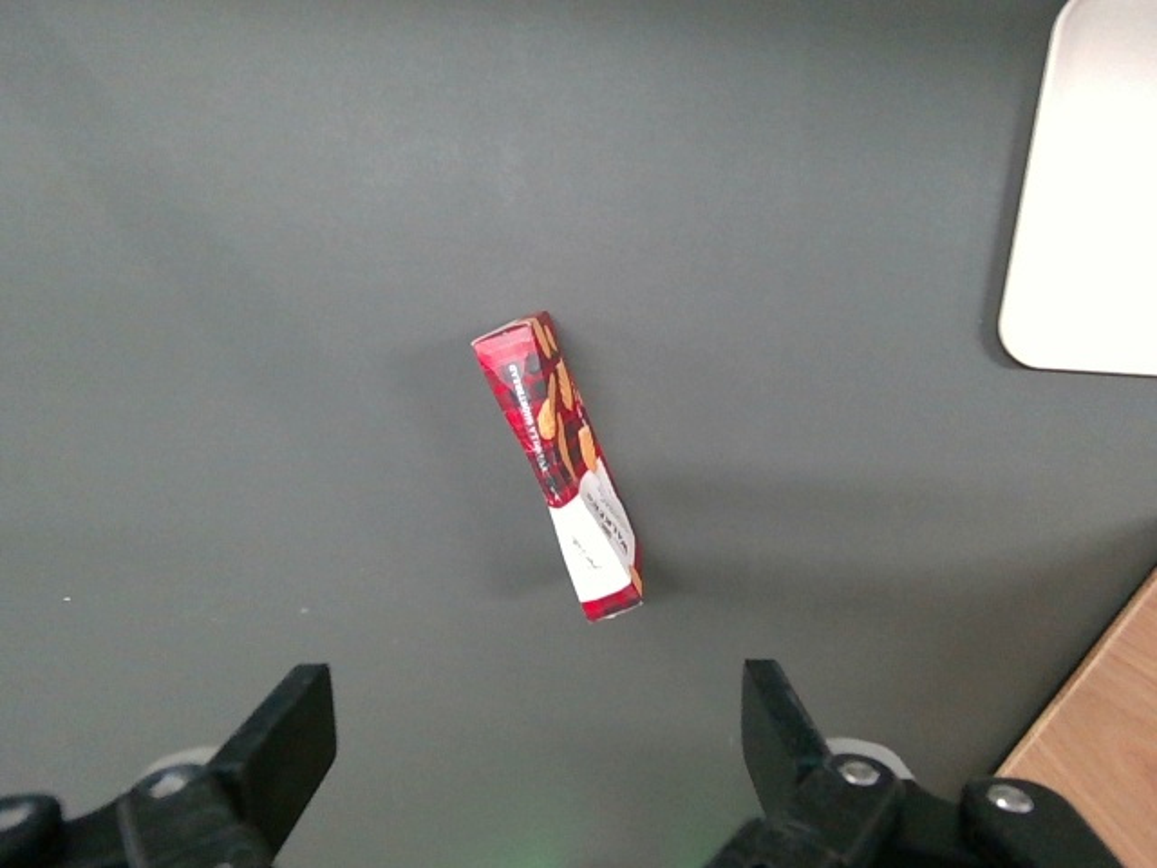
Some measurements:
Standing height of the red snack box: 4.5 inches
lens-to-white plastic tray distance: 20.5 inches
